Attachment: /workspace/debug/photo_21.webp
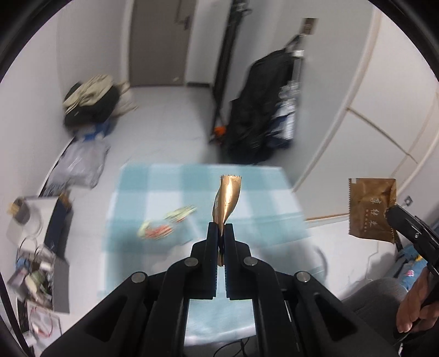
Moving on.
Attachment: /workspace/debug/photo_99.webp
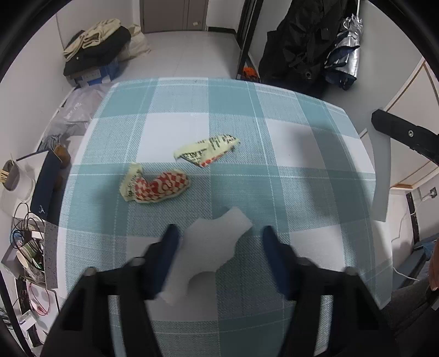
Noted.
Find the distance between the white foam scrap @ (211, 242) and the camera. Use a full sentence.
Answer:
Looking through the camera, the white foam scrap @ (211, 242) is about 11.4 cm away.
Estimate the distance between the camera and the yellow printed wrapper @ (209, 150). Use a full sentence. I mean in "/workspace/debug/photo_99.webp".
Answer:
The yellow printed wrapper @ (209, 150) appears at a camera distance of 15.4 cm.
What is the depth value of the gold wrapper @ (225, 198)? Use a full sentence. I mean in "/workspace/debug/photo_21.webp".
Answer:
From the look of it, the gold wrapper @ (225, 198) is 11.4 cm from the camera.
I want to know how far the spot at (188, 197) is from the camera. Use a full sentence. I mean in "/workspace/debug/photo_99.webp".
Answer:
The spot at (188, 197) has a depth from the camera of 14.5 cm.
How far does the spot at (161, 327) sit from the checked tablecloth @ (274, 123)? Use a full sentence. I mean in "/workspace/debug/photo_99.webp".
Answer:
The checked tablecloth @ (274, 123) and the spot at (161, 327) are 24.7 cm apart.
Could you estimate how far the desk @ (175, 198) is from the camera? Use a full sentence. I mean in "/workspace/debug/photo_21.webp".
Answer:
The picture puts the desk @ (175, 198) at a depth of 34.7 cm.
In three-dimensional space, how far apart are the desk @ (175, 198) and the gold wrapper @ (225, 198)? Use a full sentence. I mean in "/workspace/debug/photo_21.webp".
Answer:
The desk @ (175, 198) and the gold wrapper @ (225, 198) sit about 25.3 cm from each other.
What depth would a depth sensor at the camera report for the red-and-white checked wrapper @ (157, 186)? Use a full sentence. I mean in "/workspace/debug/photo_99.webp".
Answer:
The estimated depth of the red-and-white checked wrapper @ (157, 186) from the camera is 12.2 cm.
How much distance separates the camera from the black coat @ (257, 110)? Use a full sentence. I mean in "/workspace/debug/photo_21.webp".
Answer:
The black coat @ (257, 110) has a depth from the camera of 47.9 cm.
